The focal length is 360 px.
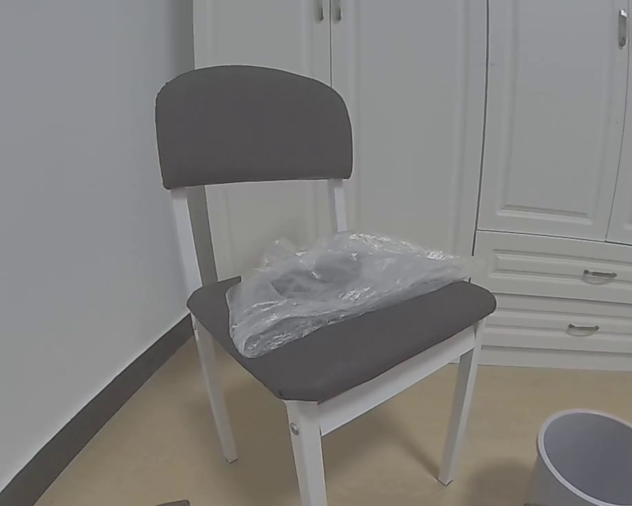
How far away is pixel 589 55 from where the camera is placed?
743 mm

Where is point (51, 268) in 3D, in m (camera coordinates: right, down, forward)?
(-0.648, 0.010, 0.779)

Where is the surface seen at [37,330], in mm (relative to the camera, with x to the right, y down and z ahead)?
(-663, 148, 717)

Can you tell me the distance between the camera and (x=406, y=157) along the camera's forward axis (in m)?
0.940

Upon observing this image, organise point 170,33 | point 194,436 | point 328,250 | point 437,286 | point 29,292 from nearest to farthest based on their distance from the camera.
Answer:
1. point 437,286
2. point 328,250
3. point 29,292
4. point 194,436
5. point 170,33

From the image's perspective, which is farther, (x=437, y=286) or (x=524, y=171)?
(x=524, y=171)

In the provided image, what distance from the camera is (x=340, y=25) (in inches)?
34.93

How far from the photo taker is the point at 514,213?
0.902m

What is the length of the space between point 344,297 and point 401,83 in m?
0.707

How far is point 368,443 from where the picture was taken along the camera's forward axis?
759mm

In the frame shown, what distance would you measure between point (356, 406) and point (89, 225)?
89.4 cm

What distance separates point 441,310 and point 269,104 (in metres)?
0.464

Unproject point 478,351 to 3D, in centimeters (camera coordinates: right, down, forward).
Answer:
(27.2, 15.8, 54.2)

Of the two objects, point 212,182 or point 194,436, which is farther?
point 194,436

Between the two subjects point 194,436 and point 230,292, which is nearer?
point 230,292

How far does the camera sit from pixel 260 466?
708 millimetres

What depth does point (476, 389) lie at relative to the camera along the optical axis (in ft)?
3.049

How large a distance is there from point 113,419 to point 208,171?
2.556 ft

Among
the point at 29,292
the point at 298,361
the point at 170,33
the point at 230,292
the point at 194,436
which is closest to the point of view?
the point at 298,361

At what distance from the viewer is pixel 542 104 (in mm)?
813

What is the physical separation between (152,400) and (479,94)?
1.250 meters

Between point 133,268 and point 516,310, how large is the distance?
1.193 meters

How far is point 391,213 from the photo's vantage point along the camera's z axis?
38.95 inches
